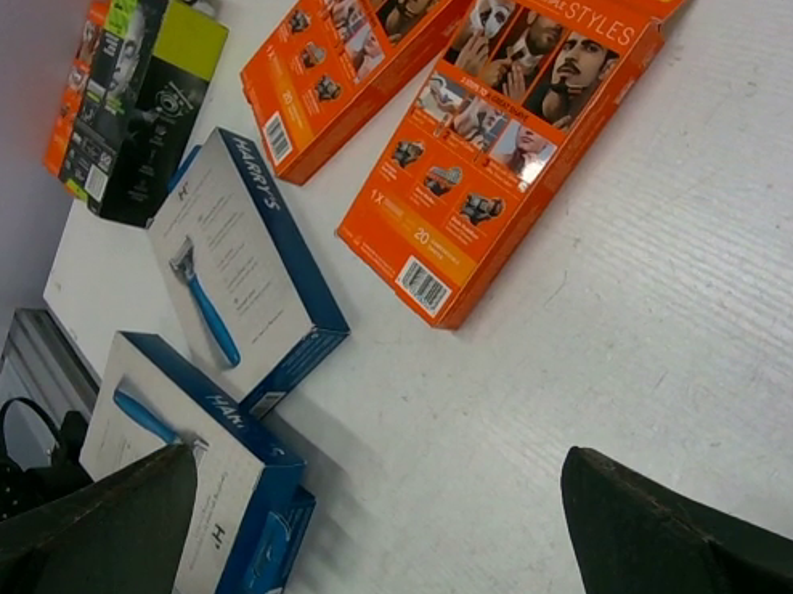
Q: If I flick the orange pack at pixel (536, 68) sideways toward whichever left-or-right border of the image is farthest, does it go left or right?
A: left
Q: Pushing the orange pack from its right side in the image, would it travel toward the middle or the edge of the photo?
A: the middle
